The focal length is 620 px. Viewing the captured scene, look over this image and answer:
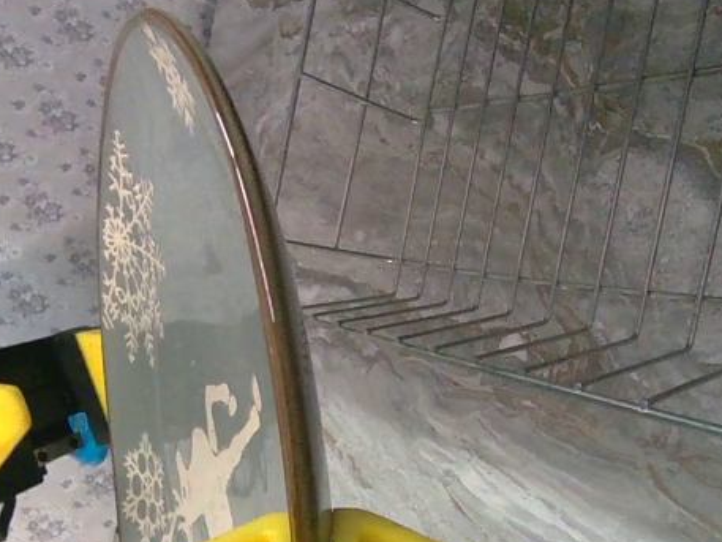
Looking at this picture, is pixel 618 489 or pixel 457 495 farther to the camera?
pixel 457 495

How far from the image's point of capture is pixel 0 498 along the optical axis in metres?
0.253

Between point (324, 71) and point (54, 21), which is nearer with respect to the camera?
point (324, 71)

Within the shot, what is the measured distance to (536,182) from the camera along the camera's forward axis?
40.7 cm

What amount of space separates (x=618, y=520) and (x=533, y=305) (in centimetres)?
13.2

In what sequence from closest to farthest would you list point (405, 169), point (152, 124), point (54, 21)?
point (152, 124), point (405, 169), point (54, 21)

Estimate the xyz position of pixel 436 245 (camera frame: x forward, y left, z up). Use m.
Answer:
(0.466, -0.055, 0.018)

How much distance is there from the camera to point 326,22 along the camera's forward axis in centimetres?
62.1

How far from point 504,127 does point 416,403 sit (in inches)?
8.02

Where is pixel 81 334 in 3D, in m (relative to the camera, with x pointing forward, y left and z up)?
(0.296, 0.140, -0.031)

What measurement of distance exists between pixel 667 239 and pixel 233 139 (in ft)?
1.035

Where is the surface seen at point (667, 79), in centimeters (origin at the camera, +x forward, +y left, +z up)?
(36.0, -16.7, 10.4)

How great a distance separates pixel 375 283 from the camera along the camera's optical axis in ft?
1.665

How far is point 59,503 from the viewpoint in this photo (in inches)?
29.74

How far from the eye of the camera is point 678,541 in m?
0.311

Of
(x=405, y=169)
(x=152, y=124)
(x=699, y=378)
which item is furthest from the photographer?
(x=405, y=169)

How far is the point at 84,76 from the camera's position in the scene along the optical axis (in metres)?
0.769

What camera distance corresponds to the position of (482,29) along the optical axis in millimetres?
468

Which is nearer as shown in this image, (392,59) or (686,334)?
(686,334)

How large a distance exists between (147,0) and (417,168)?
0.545 m

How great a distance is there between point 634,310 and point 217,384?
0.278 metres

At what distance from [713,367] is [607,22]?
0.697ft

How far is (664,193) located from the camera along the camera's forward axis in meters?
0.327
